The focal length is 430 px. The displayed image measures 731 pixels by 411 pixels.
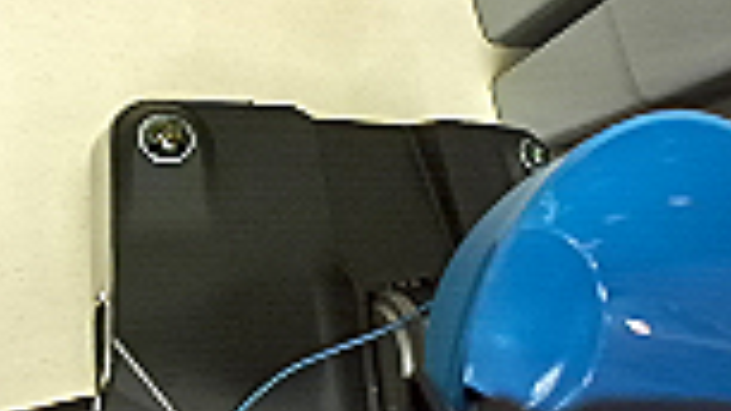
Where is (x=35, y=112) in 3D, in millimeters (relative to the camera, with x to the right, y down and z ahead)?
(-522, -148, 677)

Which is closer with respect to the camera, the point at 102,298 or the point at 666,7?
the point at 102,298

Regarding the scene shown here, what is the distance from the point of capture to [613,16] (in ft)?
2.779

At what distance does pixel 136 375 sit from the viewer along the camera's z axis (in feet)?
1.243

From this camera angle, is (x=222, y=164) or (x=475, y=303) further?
(x=222, y=164)

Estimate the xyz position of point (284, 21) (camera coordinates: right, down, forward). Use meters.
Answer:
(-0.173, -0.392, 0.918)

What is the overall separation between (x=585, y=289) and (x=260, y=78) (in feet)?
2.615

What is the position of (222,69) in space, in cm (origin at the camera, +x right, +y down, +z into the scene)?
(-27.9, -26.5, 83.8)

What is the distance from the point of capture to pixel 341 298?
0.443m

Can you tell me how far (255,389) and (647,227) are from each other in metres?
0.353

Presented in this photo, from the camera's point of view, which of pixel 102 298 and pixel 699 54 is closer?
pixel 102 298

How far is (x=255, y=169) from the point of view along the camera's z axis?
49.0 cm

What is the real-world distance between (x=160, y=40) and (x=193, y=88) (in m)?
0.104

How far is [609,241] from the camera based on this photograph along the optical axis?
19.4 centimetres

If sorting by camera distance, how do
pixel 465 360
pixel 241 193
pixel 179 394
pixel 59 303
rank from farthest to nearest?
pixel 59 303
pixel 241 193
pixel 179 394
pixel 465 360

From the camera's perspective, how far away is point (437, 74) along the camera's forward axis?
1068 millimetres

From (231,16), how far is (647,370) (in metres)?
0.905

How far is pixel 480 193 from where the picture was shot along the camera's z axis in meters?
0.634

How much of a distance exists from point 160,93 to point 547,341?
77.6cm

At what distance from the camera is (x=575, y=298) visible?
0.201m

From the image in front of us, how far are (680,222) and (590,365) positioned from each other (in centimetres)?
7.5

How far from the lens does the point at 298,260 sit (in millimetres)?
465

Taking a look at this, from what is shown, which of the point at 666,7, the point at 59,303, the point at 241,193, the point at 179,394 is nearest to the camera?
the point at 179,394
